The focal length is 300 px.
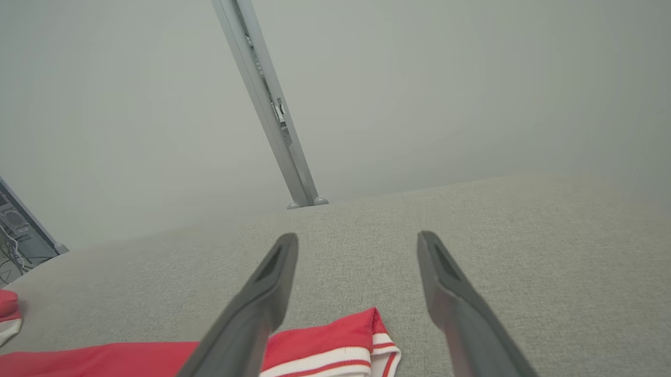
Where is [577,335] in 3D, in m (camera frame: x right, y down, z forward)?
(0.159, 0.096, 0.172)

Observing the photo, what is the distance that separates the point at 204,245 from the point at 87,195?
73.2 cm

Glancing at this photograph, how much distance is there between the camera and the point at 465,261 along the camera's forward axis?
0.837 ft

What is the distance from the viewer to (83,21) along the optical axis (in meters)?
0.668

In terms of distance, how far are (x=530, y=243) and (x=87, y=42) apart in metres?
0.917

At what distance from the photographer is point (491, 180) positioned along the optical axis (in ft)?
1.271

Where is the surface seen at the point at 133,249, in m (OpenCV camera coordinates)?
(-0.330, 0.100, 0.490)

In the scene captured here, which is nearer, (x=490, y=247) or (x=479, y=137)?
(x=490, y=247)

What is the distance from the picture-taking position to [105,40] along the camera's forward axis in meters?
0.678

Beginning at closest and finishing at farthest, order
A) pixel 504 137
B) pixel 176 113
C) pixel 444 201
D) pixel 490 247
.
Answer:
pixel 490 247 → pixel 444 201 → pixel 504 137 → pixel 176 113

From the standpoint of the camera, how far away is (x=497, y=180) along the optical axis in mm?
383

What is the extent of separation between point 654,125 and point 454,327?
0.744 m

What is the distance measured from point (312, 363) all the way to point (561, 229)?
0.839 feet

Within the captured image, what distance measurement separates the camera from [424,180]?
2.217ft

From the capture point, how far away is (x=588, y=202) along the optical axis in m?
0.291

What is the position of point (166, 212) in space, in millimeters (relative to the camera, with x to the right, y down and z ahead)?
(-485, 70, 870)

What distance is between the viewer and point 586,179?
13.16 inches

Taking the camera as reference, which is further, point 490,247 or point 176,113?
point 176,113

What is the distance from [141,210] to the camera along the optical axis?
0.885m

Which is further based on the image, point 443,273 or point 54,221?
point 54,221

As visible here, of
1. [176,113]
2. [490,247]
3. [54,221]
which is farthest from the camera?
[54,221]

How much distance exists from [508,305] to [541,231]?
105mm

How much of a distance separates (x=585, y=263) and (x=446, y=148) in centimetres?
43.7
